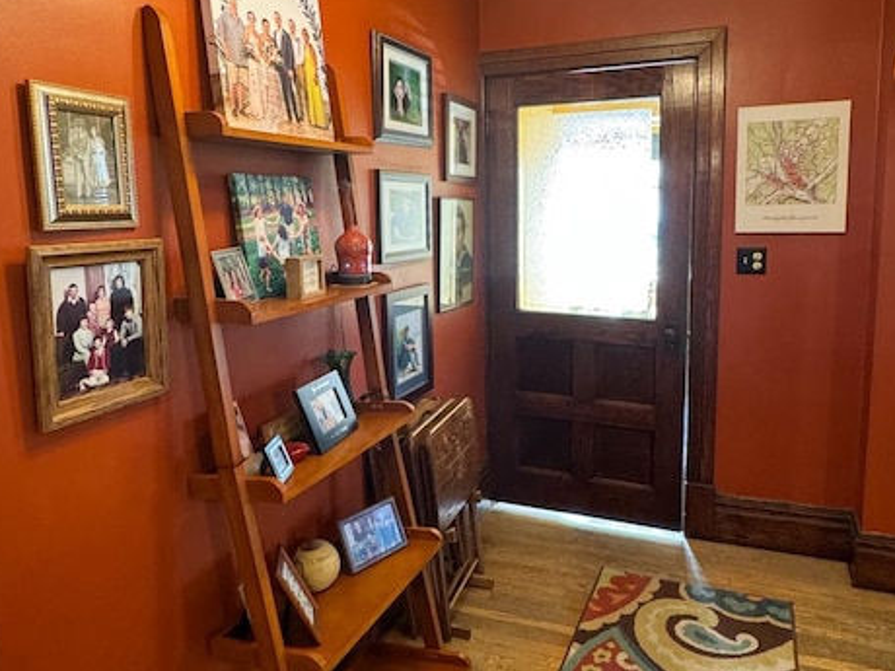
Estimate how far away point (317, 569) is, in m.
1.77
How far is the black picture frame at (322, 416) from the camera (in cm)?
178.6
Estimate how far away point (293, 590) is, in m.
1.56
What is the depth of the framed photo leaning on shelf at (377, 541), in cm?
193.8
